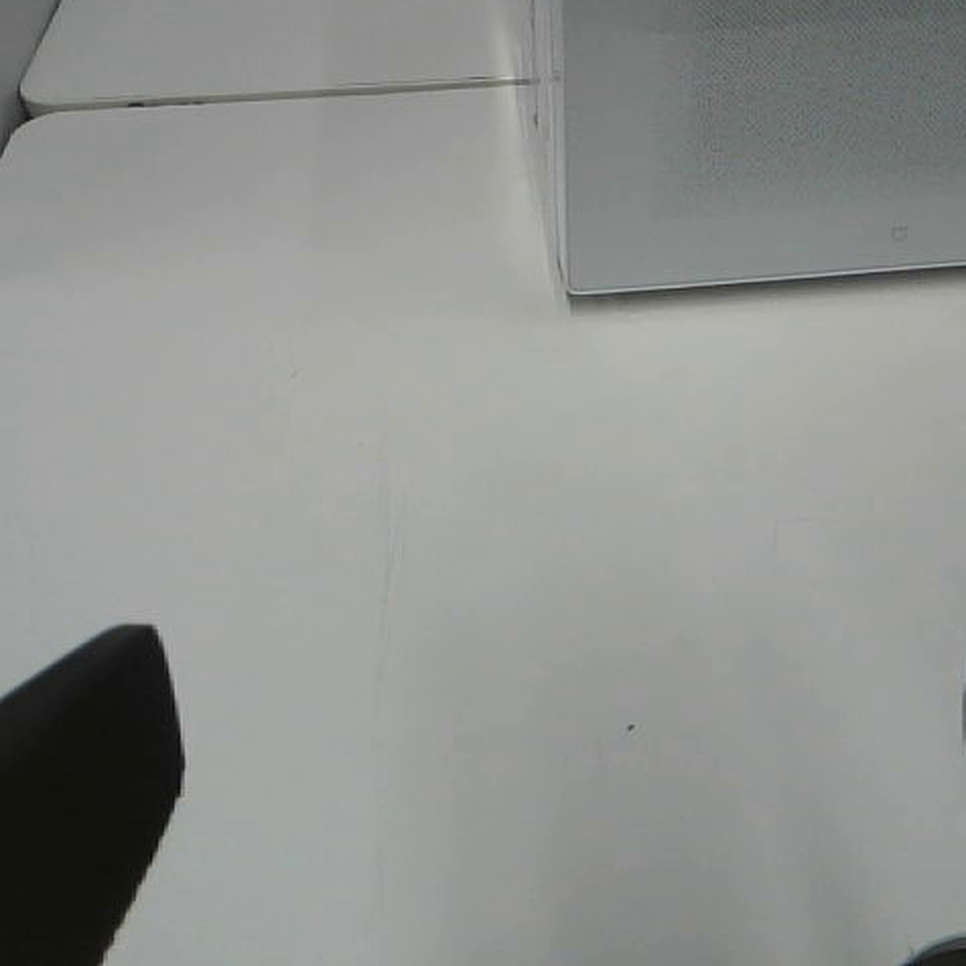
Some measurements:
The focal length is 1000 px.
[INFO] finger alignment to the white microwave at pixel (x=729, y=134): 7.6 cm right and 3.7 cm up
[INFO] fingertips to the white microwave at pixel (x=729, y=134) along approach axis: 38.4 cm
